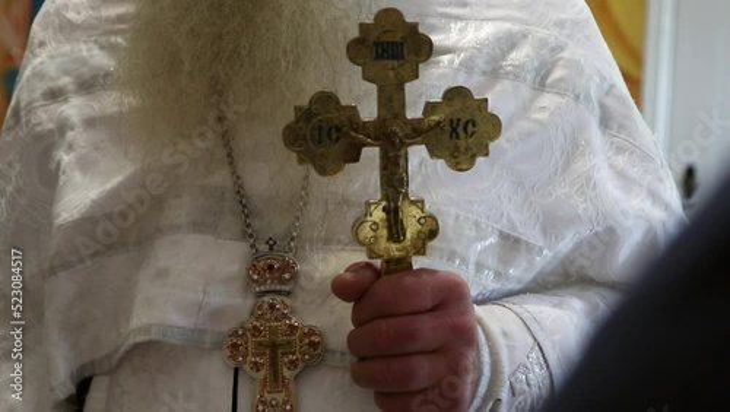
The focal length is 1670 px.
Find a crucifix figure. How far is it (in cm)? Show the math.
Pixel: (392, 135)
Edge pixels: (389, 9), (394, 272)
Span in the image = sqrt((394 - 389)^2 + (272 - 9)^2) = 263 px
Real span: about 21.5 cm
Depth = focal length * real span / span in the image = 1670 * 21.5 / 263 = 136.5 cm
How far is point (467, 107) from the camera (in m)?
1.374
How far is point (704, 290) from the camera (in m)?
0.788
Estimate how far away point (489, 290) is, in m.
1.582
